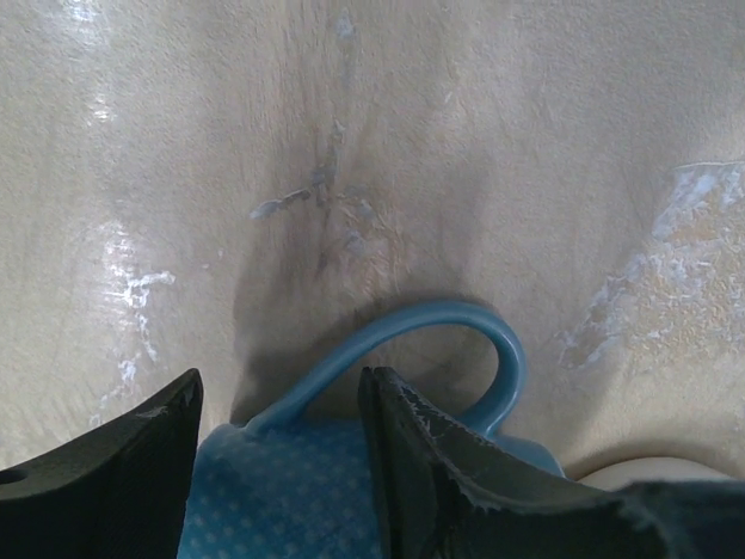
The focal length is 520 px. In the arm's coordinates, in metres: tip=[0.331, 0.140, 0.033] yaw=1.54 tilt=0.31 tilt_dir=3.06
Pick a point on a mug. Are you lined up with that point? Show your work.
Mug: at (281, 498)
Going straight down, the gripper lands at: (293, 337)
Offset right in the image ≈ -0.002 m
Offset up in the image ≈ -0.021 m
Image right, in the arm's axes = (cos(yaw), sin(yaw)) = (cos(1.54), sin(1.54)) = (0.031, 1.000)
Image up, in the arm's axes = (-sin(yaw), cos(yaw)) = (-1.000, 0.031)
Move = offset right * image right + offset up * image up = -0.002 * (0.031, 1.000) + (-0.021) * (-1.000, 0.031) = (0.021, -0.003) m
New position = tip + move = (0.331, 0.140) + (0.021, -0.003) = (0.352, 0.137) m
Distance to move = sqrt(0.021^2 + (-0.003)^2) = 0.021 m
Lined up (within 0.02 m)? 0.021 >= 0.02, so no
